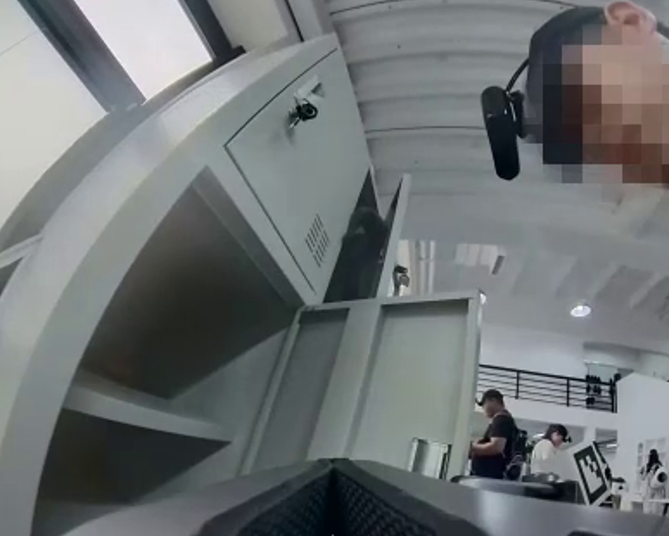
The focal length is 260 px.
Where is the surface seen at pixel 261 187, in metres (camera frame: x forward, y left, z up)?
(0.293, 0.081, 0.093)

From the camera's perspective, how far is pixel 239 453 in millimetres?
299

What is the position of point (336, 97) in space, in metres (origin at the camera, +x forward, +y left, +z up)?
(0.478, -0.004, 0.327)

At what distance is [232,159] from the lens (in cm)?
24.9

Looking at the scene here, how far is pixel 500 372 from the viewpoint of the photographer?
18.618 ft

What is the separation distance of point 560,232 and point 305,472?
7.200ft

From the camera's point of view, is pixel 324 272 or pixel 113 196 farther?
pixel 324 272

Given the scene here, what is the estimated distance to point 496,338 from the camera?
5.858m

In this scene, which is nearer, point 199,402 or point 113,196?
point 113,196

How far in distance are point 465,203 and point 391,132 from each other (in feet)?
2.364

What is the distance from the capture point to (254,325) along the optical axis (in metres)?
0.420

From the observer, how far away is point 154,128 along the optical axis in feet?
0.602

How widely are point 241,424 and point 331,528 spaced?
31.5 cm

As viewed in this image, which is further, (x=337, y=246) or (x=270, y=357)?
(x=337, y=246)

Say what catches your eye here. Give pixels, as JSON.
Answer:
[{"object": "open door", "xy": [381, 386]}]

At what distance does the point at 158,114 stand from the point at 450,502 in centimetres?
30.4

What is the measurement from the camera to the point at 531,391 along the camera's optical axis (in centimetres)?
511.1

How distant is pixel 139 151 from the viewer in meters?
0.170
